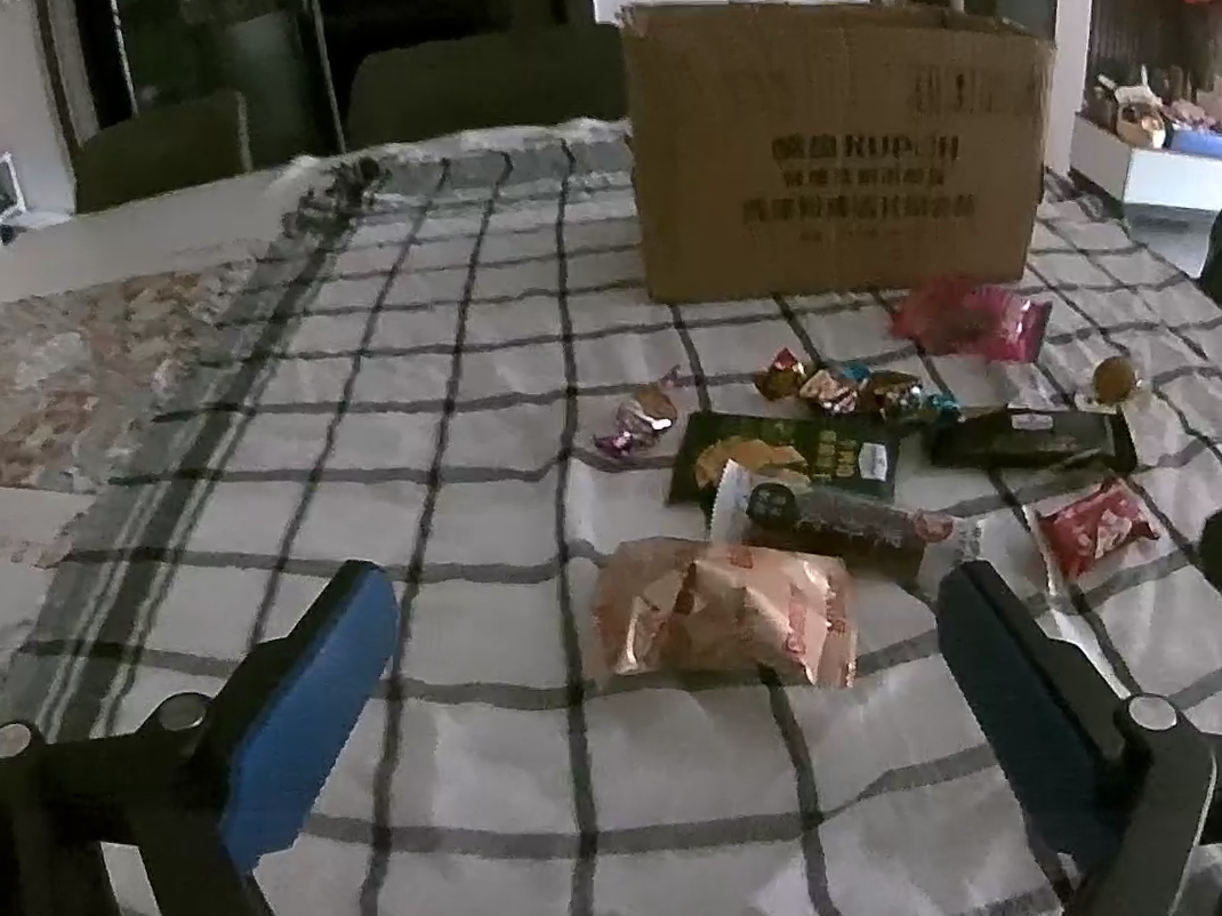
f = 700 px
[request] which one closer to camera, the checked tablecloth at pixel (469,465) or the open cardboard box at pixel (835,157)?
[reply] It's the checked tablecloth.
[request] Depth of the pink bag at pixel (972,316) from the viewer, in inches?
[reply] The camera is 13.1 in from the pink bag at pixel (972,316).
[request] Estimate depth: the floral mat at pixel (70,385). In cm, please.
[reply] It's roughly 37.1 cm from the lens.
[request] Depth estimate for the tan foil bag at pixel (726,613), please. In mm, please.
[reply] I'd estimate 181 mm.
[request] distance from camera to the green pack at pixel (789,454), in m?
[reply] Roughly 0.267 m.
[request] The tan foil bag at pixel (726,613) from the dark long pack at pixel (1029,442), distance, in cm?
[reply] ~15.8 cm
